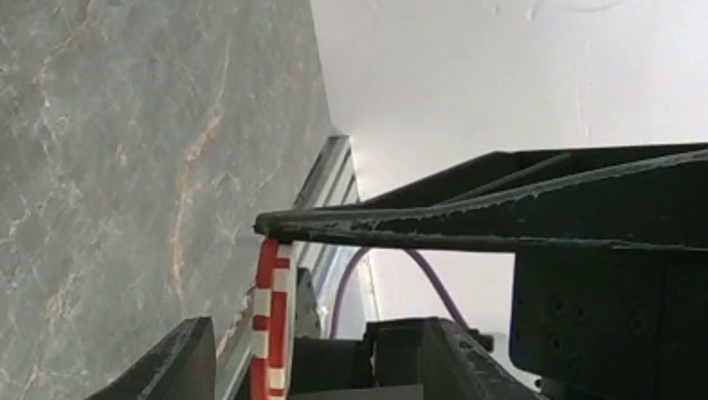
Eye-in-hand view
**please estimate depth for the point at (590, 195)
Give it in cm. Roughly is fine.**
16 cm

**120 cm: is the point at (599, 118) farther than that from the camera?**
No

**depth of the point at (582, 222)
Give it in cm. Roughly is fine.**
16 cm

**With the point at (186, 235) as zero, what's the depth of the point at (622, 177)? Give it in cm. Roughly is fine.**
-28 cm

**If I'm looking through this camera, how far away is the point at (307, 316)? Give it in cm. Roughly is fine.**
62 cm

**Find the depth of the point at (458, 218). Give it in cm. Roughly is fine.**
17 cm

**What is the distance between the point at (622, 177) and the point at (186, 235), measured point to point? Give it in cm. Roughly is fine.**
32 cm

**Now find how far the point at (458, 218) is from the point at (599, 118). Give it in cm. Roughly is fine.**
60 cm

